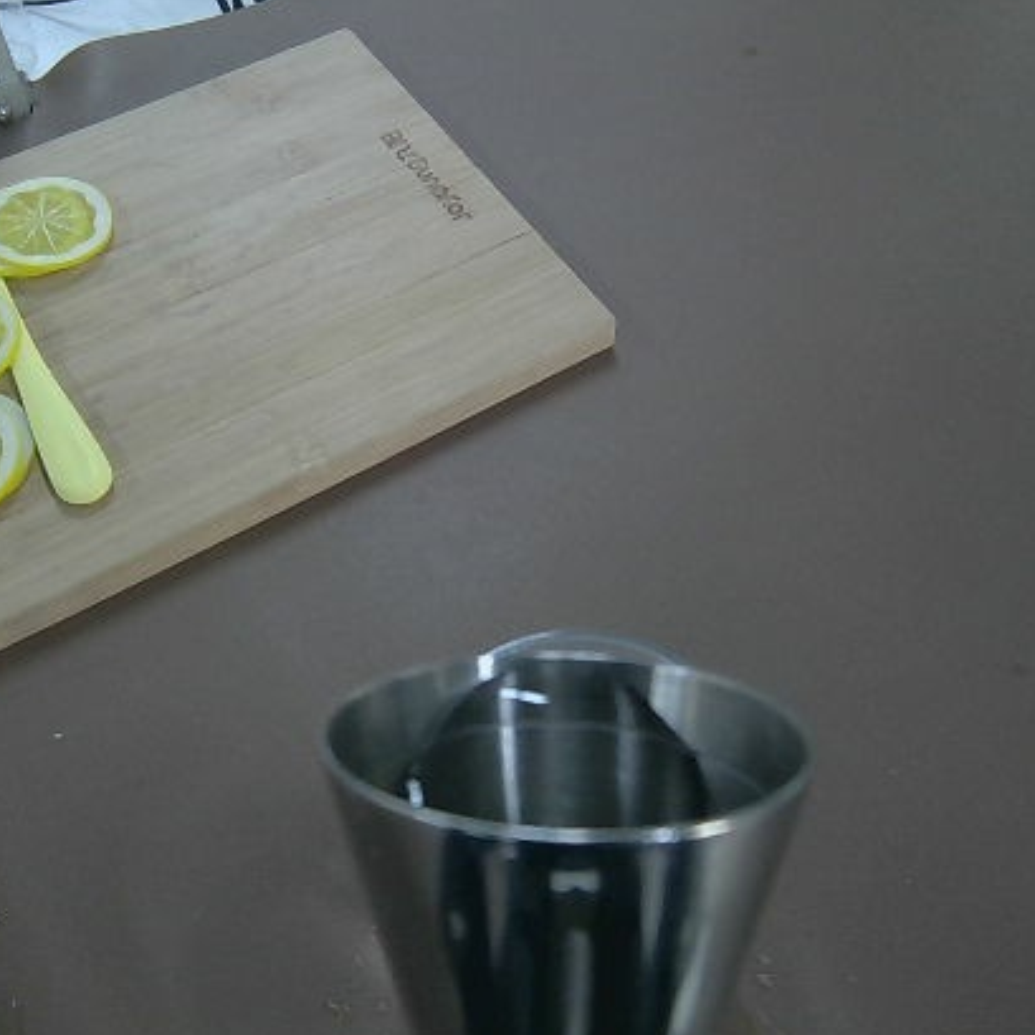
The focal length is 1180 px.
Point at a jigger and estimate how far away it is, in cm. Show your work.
Position in the image: (568, 803)
Opposite edges: (360, 870), (773, 870)
Span in the image = 773 - 360 = 413 px
Real span: about 8.3 cm
Distance from the camera = focal length * real span / span in the image = 1180 * 8.3 / 413 = 23.7 cm
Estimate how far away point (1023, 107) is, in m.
0.590
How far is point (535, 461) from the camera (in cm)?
47.6
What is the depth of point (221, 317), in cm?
49.9
